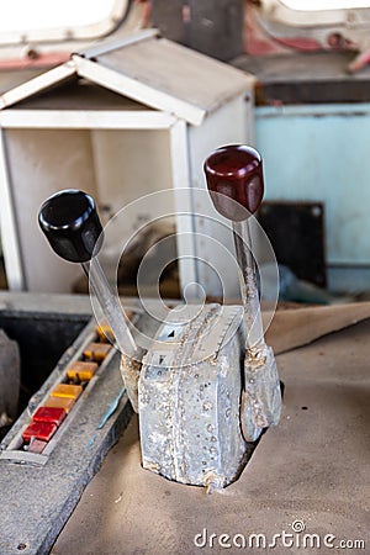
the red lever knob @ (234,180) width - 0.040 meters
breadth of the button row - 0.023 meters
the red button @ (40,431) len - 0.029 meters
dist the throttle lever @ (82,248) to the button row @ (64,395) - 0.219 meters
true distance the red lever knob @ (234,180) to the red button @ (40,431) - 0.300 meters
